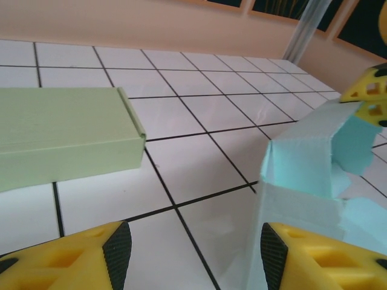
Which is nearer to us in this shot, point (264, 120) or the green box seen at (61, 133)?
green box seen at (61, 133)

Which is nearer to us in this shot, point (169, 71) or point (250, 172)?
point (250, 172)

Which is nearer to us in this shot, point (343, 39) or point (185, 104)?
point (185, 104)

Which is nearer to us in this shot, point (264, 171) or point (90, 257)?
point (90, 257)

